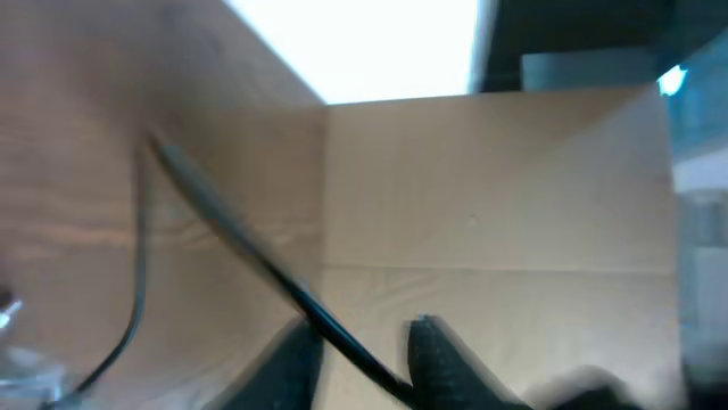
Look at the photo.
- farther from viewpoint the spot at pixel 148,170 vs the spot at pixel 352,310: The spot at pixel 352,310
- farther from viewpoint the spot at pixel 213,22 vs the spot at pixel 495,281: The spot at pixel 495,281
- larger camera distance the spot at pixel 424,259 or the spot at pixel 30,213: The spot at pixel 424,259
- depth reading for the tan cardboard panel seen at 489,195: 34.3 in
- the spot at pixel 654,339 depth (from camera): 30.5 in
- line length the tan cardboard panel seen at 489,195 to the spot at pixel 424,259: 8.5 in
